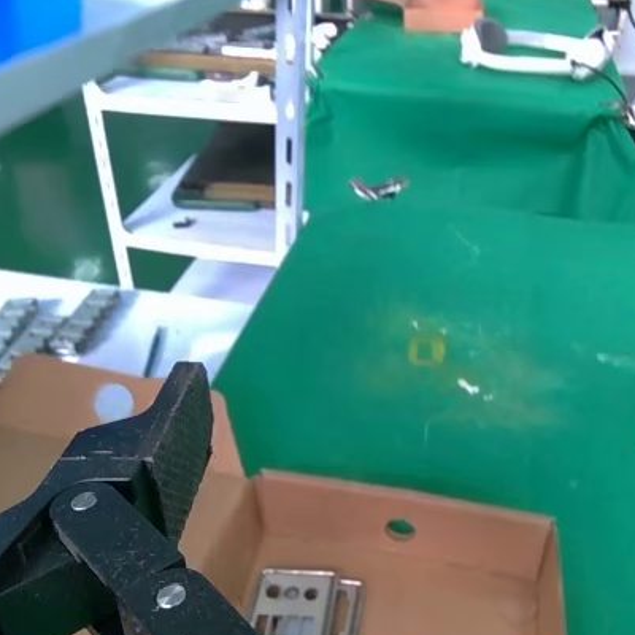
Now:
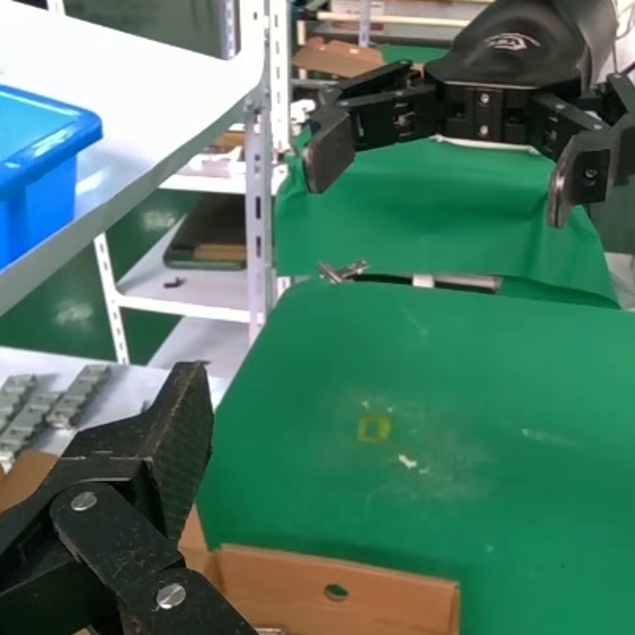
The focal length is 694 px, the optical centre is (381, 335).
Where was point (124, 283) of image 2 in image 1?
[132, 221]
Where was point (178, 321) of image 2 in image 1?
[190, 262]
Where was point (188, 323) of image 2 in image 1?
[201, 262]
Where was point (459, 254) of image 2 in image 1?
[495, 189]
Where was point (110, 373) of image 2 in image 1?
[119, 298]
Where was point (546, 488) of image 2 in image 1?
[632, 418]
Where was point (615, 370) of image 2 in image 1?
out of view
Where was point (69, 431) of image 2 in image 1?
[74, 357]
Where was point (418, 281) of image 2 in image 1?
hidden
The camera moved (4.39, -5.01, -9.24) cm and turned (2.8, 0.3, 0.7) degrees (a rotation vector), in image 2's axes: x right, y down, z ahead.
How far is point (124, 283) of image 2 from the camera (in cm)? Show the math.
In image 1: (132, 221)
Lens distortion: small
Corrected for the turn = (132, 221) rotated by (-2.8, -0.3, -0.7) degrees = (128, 258)
Shift in y = 258 − 283 = -25 px
Pixels from centre = 258 − 335 = -77 px
Depth = (focal length × move down − pixels from centre × move ahead) ÷ shift = (694 × (-5.01) − (-77) × (-9.24)) ÷ (-25) = (-3476.94 − 711.48) ÷ (-25) = -4188.42 ÷ (-25) = 167.5 cm
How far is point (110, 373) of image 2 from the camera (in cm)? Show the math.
In image 1: (119, 298)
Lens distortion: small
Corrected for the turn = (119, 298) rotated by (-2.8, -0.3, -0.7) degrees = (115, 335)
Shift in y = 335 − 373 = -38 px
Pixels from centre = 335 − 335 = 0 px
Depth = (focal length × move down − pixels from centre × move ahead) ÷ shift = (694 × (-5.01) − 0 × (-9.24)) ÷ (-38) = (-3476.94 − 0) ÷ (-38) = -3476.94 ÷ (-38) = 91.5 cm
